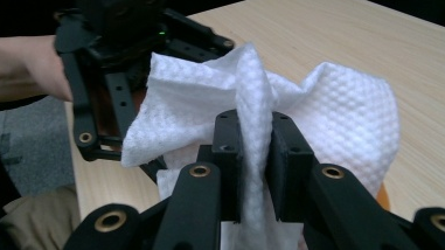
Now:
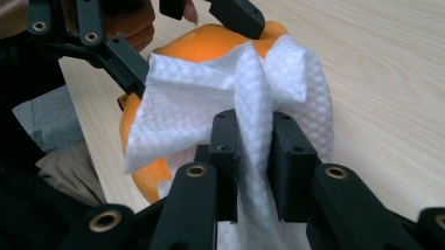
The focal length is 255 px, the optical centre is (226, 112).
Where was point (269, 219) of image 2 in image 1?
moved
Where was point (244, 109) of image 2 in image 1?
moved
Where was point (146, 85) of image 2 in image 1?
moved
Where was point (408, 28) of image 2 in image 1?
[440, 167]
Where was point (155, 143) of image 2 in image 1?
moved
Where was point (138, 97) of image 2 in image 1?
moved
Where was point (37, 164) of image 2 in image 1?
[6, 208]
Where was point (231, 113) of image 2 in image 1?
moved
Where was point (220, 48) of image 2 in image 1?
hidden
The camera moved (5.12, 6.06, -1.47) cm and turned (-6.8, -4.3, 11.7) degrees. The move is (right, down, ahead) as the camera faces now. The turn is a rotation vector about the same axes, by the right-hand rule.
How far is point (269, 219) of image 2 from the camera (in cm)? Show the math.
Match in image 1: it moved, so can't triangulate
Depth by eye ≈ 8.2 cm
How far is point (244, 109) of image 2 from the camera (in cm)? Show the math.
Match in image 1: it moved, so can't triangulate
Depth by eye ≈ 9.2 cm
